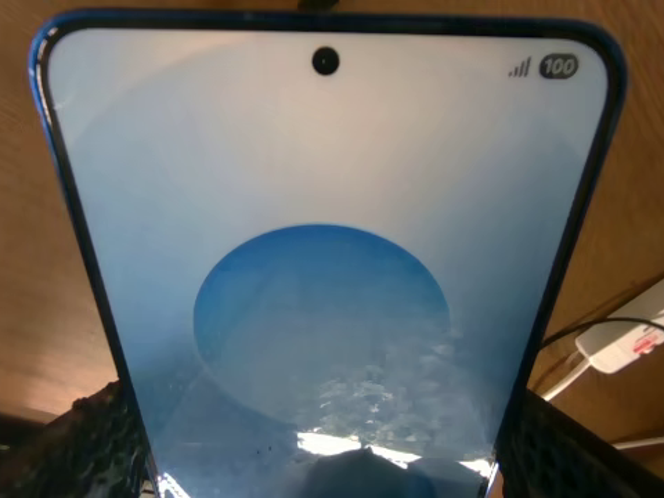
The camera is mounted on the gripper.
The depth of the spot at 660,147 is 321 millimetres.
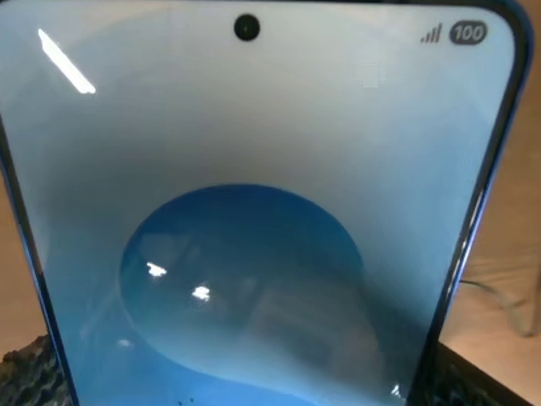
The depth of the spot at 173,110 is 64 millimetres.
